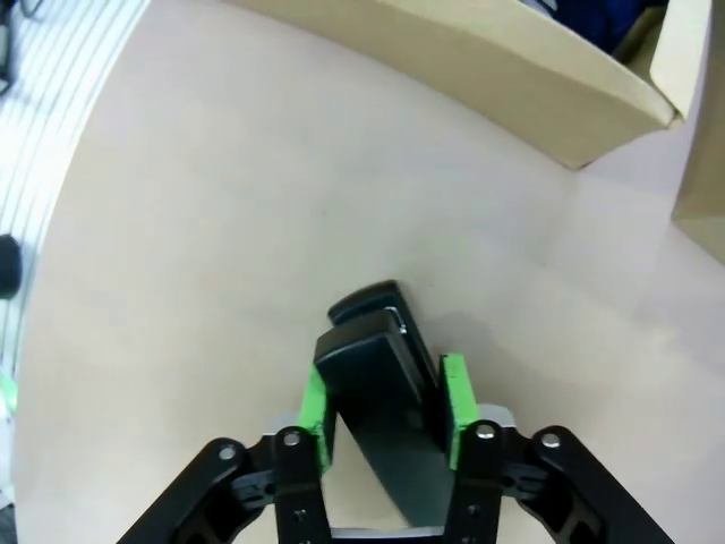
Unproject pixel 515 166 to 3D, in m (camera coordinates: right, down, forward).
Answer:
(0.068, -0.051, 0.169)

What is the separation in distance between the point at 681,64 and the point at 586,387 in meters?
0.147

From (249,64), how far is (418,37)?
0.306 ft

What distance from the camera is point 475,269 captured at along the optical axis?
0.174 metres

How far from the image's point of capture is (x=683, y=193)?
156mm

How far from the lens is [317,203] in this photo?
18.0 cm

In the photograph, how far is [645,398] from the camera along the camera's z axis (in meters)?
0.169

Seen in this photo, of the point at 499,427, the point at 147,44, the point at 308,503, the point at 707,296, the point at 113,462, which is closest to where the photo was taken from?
the point at 308,503

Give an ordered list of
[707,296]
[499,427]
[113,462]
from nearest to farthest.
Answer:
[499,427] → [707,296] → [113,462]

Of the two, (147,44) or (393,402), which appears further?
(147,44)

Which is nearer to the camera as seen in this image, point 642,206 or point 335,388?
point 335,388

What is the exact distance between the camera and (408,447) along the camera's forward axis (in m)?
0.130

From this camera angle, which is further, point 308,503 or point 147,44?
point 147,44

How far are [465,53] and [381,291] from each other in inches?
3.62

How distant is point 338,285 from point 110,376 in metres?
0.144

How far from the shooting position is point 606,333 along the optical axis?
0.170m

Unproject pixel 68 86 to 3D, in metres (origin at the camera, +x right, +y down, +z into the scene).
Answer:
(-0.330, -0.218, 0.342)

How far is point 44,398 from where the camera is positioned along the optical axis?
21.0 centimetres

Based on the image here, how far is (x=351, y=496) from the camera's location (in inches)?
7.43

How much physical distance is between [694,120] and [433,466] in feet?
0.696

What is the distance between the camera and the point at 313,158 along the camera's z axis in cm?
17.9

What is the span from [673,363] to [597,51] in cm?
16.3

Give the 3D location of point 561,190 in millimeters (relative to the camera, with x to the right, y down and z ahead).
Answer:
(89, -40, 167)
